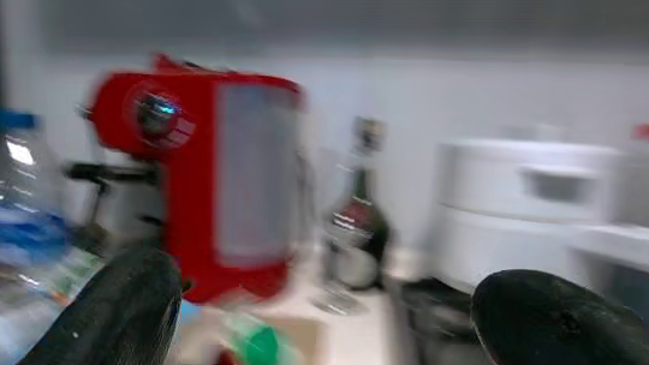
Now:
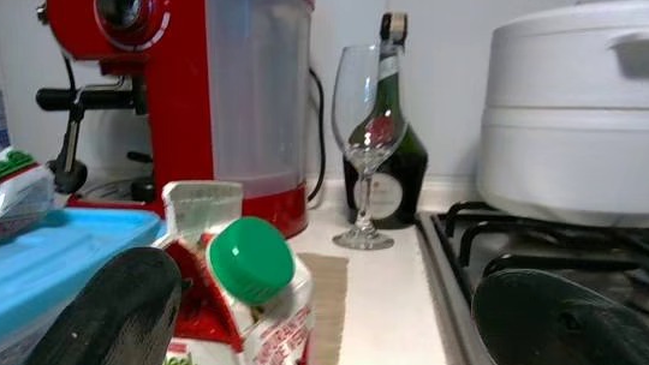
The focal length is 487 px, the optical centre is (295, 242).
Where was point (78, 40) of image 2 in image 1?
[116, 136]
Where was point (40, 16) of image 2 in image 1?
[87, 115]
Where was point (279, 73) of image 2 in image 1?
[276, 168]
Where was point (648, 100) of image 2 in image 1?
[555, 214]
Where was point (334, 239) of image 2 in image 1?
[315, 302]
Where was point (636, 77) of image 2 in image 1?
[545, 197]
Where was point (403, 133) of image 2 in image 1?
[374, 220]
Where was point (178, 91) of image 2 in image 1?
[194, 181]
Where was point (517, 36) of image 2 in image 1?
[463, 154]
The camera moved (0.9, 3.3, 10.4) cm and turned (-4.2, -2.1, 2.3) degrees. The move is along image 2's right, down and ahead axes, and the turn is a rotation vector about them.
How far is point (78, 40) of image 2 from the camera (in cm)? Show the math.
Match in image 1: (116, 136)
Lens distortion: small
Corrected for the turn = (116, 136) rotated by (4.2, 2.1, -2.3) degrees = (128, 107)
Parallax in y = 107 − 40 = 67 px
Pixels from centre = 107 − 242 = -135 px
Depth = (focal length × move down − pixels from centre × move ahead) ÷ parallax = (487 × 3.3 − (-135) × 10.4) ÷ 67 = (1607.1 − (-1404)) ÷ 67 = 3011.1 ÷ 67 = 44.9 cm
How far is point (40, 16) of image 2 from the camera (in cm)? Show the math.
Match in image 1: (87, 115)
Lens distortion: small
Corrected for the turn = (87, 115) rotated by (4.2, 2.1, -2.3) degrees = (98, 87)
Parallax in y = 87 − 16 = 71 px
Pixels from centre = 87 − 242 = -155 px
Depth = (focal length × move down − pixels from centre × move ahead) ÷ parallax = (487 × 3.3 − (-155) × 10.4) ÷ 71 = (1607.1 − (-1612)) ÷ 71 = 3219.1 ÷ 71 = 45.3 cm
